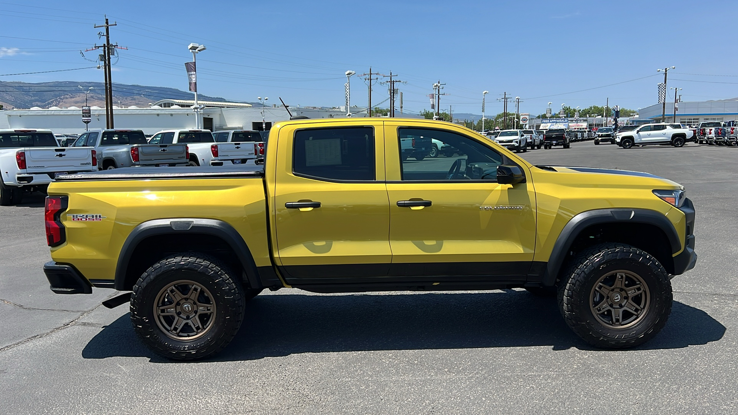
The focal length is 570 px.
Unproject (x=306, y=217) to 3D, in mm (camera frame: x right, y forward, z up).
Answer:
(-478, 4406, -76)

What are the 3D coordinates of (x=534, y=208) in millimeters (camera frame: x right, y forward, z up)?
(1296, 4469, -9)

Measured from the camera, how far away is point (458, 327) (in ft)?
16.8

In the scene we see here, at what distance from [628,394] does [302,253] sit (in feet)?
8.15

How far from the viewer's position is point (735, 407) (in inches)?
139

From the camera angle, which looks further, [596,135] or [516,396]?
[596,135]

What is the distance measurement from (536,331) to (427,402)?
1678mm

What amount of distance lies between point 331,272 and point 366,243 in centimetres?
37

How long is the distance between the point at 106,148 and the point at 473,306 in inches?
581

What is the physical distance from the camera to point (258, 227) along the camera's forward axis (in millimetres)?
4398

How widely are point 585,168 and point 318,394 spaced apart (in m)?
3.27

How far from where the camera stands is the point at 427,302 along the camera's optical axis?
5934 millimetres

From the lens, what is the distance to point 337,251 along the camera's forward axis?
4.45 meters

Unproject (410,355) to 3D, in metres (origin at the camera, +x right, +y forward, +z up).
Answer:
(0.33, 4.51, -1.17)

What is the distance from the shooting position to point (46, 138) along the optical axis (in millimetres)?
16344

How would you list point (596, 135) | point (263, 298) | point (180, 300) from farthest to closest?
point (596, 135)
point (263, 298)
point (180, 300)

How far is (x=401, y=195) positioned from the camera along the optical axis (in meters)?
4.44

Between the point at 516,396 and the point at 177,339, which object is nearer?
the point at 516,396

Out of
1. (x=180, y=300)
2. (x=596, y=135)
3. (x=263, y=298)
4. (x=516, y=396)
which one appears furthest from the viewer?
(x=596, y=135)

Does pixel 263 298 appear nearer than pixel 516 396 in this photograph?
No

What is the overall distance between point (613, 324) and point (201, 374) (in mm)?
3212

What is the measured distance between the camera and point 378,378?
13.4 feet

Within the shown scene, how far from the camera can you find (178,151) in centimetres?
1728
